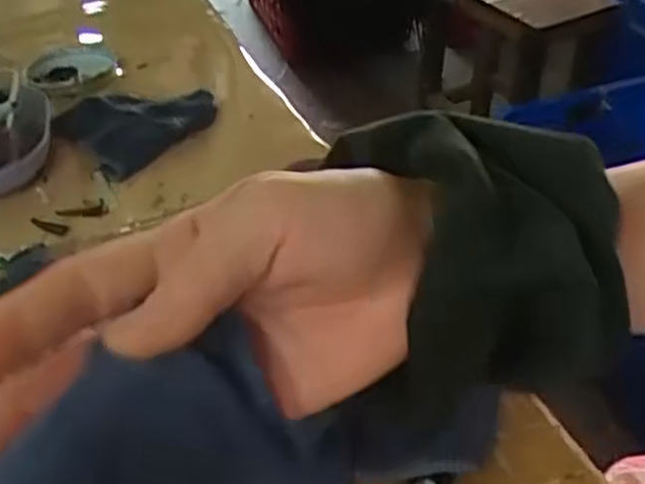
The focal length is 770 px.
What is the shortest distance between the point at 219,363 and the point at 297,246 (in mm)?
43

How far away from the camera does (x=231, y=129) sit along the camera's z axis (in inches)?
25.06

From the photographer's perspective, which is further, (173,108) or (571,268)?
(173,108)

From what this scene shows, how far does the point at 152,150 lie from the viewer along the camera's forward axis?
0.60 meters

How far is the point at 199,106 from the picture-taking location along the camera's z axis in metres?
0.65

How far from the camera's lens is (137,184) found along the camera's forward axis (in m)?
0.59

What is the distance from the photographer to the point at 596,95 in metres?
1.48

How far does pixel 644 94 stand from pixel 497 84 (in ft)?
1.53

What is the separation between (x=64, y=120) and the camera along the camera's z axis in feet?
2.04

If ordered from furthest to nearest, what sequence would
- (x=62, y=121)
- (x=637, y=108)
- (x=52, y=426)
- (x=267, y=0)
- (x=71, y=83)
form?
(x=267, y=0) > (x=637, y=108) > (x=71, y=83) > (x=62, y=121) > (x=52, y=426)

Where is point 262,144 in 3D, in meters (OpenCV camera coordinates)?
(-0.049, -0.080, 0.635)

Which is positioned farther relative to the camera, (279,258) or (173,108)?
(173,108)

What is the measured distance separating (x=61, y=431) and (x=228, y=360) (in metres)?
0.05

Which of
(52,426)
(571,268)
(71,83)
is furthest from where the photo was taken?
(71,83)

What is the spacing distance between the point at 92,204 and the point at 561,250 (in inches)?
16.35

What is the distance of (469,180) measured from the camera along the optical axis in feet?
0.78

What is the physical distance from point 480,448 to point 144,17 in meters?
0.83

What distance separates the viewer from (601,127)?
1.45m

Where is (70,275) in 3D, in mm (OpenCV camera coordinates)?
(-70, 9, 216)

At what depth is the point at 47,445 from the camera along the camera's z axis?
0.20m

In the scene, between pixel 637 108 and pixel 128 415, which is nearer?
pixel 128 415

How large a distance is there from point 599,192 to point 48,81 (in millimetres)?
549

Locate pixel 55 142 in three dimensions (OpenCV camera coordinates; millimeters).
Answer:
(-208, -77, 605)
